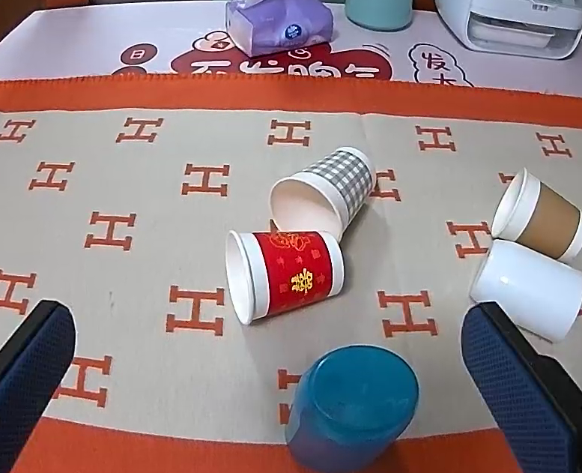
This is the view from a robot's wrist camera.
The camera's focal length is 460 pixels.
**From where the camera is, is the blue plastic cup at x=352, y=408 the more distant one compared to the brown sleeved cup at x=541, y=225? (Y/N)**
N.

**How distant is the white cup at x=529, y=288 from the red paper cup at x=286, y=275? Reply in plain English.**
The distance from the red paper cup at x=286, y=275 to the white cup at x=529, y=288 is 198 millimetres.

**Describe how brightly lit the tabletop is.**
Fairly bright and evenly lit

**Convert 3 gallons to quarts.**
12 quarts

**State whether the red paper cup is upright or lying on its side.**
Lying on its side

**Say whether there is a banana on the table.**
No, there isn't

**Between the purple tissue pack at x=281, y=24 and the red paper cup at x=286, y=275, which is nearer the lens? Reply in plain English.**
Depth-wise, of the red paper cup at x=286, y=275 and the purple tissue pack at x=281, y=24, the nearer is the red paper cup.

**i need the depth for the surface at x=192, y=431
Reply in plain English.**
Seen from the camera, the surface at x=192, y=431 lies at a depth of 309 millimetres.

